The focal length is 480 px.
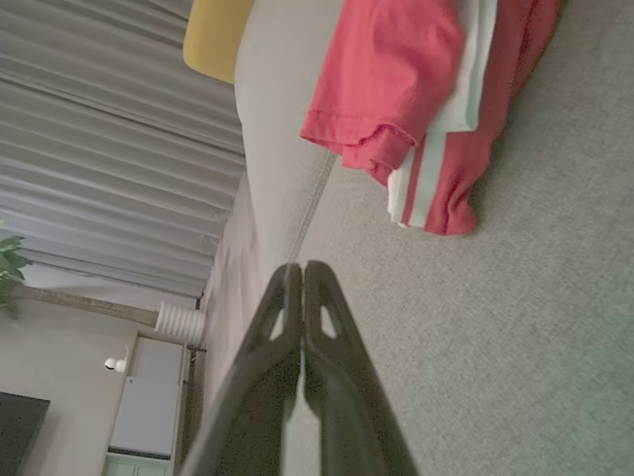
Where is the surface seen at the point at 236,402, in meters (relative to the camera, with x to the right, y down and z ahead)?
(-0.012, 0.024, 0.068)

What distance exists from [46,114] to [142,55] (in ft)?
2.875

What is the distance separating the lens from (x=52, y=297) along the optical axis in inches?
137.60

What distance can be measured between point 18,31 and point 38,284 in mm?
1942

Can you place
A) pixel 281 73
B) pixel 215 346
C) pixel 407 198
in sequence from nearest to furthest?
pixel 407 198
pixel 281 73
pixel 215 346

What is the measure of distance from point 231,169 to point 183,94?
27.64 inches

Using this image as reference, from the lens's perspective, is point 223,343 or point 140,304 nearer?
point 223,343

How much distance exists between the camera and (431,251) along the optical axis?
232 millimetres

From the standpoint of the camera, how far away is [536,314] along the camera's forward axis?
169 millimetres

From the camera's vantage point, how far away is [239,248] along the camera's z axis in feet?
10.427

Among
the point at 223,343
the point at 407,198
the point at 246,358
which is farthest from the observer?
the point at 223,343

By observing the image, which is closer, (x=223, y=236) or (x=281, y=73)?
(x=281, y=73)

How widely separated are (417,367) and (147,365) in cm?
304.7

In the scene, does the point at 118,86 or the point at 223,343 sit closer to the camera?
the point at 223,343

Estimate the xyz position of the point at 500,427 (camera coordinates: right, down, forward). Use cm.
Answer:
(6.5, 6.8, 17.1)

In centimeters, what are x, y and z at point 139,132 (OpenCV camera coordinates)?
(-141.2, -83.7, 373.8)

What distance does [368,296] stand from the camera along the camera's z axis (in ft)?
0.906

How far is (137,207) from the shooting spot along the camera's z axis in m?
4.010

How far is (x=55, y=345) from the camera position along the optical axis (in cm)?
325.7

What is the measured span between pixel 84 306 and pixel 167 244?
90.9 cm

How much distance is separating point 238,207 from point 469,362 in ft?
11.672

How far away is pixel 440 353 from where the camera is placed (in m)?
0.208

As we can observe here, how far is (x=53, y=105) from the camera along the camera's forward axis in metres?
3.544
